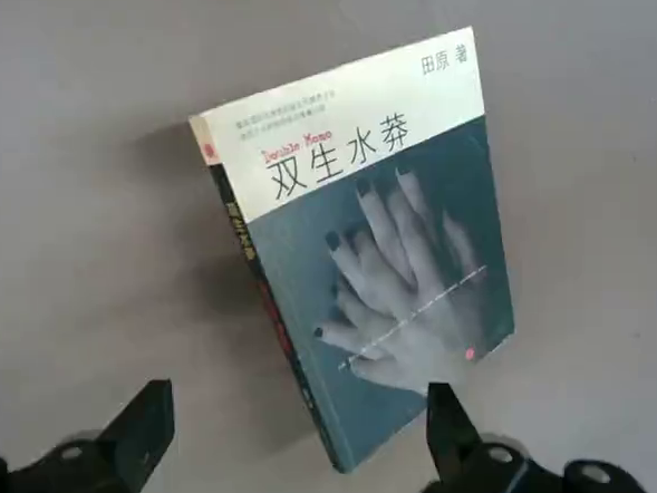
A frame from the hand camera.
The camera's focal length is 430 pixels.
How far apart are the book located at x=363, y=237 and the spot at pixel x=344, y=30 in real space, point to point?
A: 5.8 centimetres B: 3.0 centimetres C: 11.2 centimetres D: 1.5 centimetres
C: 11.2 centimetres
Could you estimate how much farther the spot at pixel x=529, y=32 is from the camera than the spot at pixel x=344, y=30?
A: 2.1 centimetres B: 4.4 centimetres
B: 4.4 centimetres
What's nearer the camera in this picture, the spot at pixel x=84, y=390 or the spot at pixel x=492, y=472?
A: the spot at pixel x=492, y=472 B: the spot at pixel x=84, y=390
A: the spot at pixel x=492, y=472
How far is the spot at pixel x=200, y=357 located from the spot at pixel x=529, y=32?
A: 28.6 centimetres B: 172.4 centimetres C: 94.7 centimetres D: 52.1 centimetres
A: 28.6 centimetres
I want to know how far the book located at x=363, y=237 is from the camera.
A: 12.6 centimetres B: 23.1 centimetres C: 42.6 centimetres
B: 23.1 centimetres
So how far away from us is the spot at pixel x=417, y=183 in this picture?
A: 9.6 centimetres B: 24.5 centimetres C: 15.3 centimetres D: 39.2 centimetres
B: 24.5 centimetres
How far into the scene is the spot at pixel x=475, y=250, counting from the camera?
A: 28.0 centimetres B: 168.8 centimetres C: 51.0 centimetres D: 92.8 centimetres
A: 28.0 centimetres
